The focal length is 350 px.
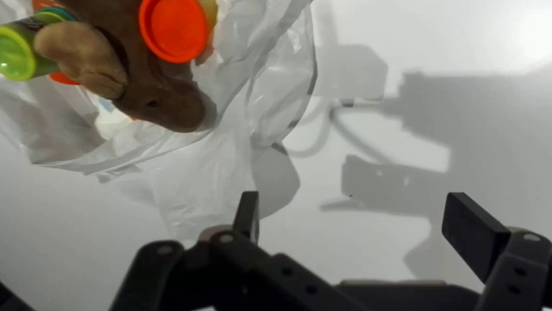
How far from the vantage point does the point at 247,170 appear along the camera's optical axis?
1.002 ft

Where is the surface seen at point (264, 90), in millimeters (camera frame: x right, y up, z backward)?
(-9, 53, -283)

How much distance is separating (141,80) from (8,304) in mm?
625

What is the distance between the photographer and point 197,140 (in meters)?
0.313

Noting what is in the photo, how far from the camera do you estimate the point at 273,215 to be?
0.365 m

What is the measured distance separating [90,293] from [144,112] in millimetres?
412

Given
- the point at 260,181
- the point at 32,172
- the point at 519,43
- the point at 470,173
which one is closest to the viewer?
the point at 519,43

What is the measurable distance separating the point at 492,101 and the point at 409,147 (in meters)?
0.070

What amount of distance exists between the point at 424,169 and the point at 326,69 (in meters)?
0.121

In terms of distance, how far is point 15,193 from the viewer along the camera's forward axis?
0.478 m

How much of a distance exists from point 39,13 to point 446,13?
290mm

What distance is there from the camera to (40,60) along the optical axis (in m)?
0.247

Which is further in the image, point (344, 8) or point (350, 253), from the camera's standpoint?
point (350, 253)

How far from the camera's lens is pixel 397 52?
263 mm

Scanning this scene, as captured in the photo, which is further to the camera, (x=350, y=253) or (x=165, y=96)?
(x=350, y=253)

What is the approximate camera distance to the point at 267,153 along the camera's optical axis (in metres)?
0.331

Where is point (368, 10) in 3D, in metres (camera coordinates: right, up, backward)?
(0.069, 0.108, -0.256)

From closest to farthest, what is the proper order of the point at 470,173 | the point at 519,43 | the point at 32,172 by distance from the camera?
1. the point at 519,43
2. the point at 470,173
3. the point at 32,172

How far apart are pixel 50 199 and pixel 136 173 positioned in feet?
0.688

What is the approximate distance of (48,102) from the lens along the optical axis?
309 mm

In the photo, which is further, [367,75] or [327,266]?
[327,266]

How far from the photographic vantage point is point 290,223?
36.2cm

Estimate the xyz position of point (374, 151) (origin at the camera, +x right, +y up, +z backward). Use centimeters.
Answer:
(8.7, 0.4, -30.2)
